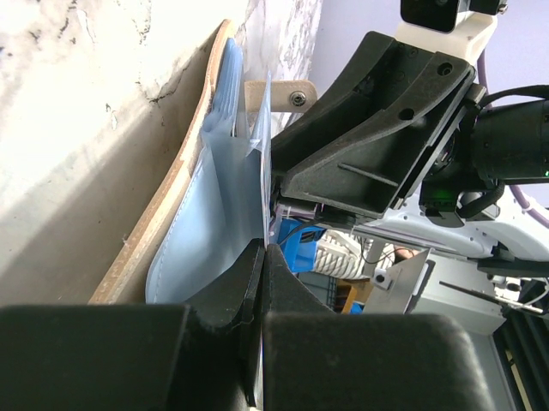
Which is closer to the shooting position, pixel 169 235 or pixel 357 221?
pixel 169 235

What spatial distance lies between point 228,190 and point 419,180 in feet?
0.461

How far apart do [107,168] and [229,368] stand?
6.8cm

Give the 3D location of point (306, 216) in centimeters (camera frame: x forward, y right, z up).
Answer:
(82.5, 7.3, -1.6)

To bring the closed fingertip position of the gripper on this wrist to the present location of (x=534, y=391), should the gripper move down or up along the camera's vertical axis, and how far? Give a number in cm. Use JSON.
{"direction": "down", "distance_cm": 150.4}

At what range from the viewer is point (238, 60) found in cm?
14.6

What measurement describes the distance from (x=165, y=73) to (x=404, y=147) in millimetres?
146

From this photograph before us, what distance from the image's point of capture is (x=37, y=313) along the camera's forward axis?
1.34 inches

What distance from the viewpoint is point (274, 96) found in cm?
20.1

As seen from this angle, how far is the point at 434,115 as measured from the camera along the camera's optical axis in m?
0.193

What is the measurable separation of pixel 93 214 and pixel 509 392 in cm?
400.3

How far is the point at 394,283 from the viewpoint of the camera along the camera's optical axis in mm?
923

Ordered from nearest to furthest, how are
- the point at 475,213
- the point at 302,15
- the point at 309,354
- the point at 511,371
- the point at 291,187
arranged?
the point at 309,354 → the point at 291,187 → the point at 475,213 → the point at 302,15 → the point at 511,371

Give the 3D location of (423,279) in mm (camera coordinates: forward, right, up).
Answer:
(762, 334, -160)

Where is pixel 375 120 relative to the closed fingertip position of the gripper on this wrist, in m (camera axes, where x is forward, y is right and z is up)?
(0.037, 0.061, 0.068)

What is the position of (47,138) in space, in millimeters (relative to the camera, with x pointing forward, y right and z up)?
(72, -49, 15)

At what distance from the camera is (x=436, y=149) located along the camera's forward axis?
0.685ft

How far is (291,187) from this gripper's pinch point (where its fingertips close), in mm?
40

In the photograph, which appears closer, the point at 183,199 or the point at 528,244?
the point at 183,199

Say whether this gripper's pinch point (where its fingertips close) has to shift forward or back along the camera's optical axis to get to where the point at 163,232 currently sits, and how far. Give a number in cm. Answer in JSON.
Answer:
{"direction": "back", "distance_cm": 4.7}

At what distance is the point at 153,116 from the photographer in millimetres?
114

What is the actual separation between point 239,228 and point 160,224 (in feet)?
0.170

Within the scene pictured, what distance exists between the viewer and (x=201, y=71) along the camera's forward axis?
0.144m

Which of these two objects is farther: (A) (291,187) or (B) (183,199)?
(A) (291,187)

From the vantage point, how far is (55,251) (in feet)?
0.270

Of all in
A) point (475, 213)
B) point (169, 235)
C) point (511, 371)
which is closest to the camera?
point (169, 235)
